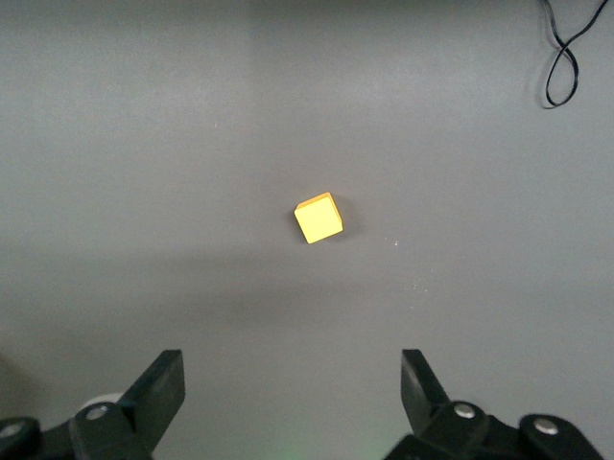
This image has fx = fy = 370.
- farther one between point [401, 57] and point [293, 297]: point [293, 297]
- d(the block @ [318, 218], point [413, 200]): 0.144m
- depth to point [377, 425]: 0.625m
- point [485, 107] depth value: 0.494m
- camera depth of the block @ [318, 218]: 0.494m
- point [413, 200] or point [370, 398] farther away: point [370, 398]
- point [477, 236] camera distance: 0.537m
